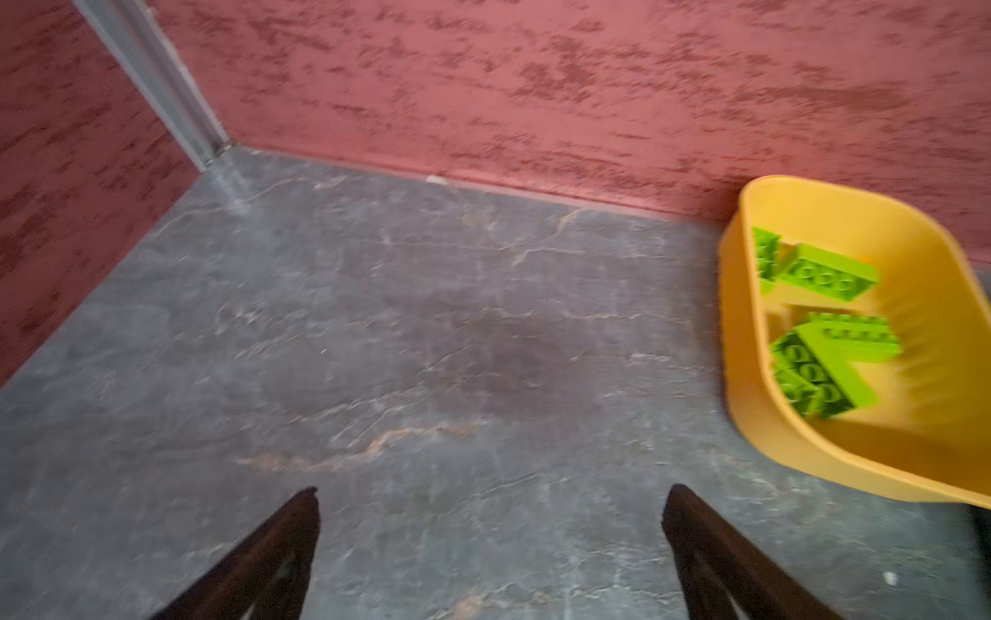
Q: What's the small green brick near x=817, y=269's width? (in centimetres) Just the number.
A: 3.7
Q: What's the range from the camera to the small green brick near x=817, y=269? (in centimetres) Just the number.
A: 32.3
